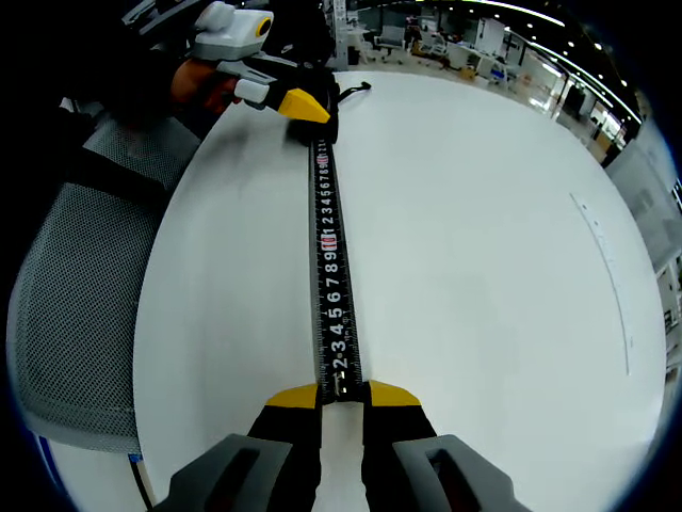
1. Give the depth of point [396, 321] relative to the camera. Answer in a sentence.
The depth of point [396, 321] is 14.3 cm.
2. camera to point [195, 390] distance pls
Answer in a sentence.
The estimated depth of point [195, 390] from the camera is 12.3 cm.
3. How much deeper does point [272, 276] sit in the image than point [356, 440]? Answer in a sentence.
The camera's distance to point [272, 276] is greater than its distance to point [356, 440] by 4.8 cm.
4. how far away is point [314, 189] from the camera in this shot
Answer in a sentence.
Along the camera's viewing axis, point [314, 189] is 16.1 cm out.
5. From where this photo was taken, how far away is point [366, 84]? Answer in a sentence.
From where the picture was taken, point [366, 84] is about 29.4 cm away.
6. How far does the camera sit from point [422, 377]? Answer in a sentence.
From the viewpoint of this photo, point [422, 377] is 12.7 cm away.
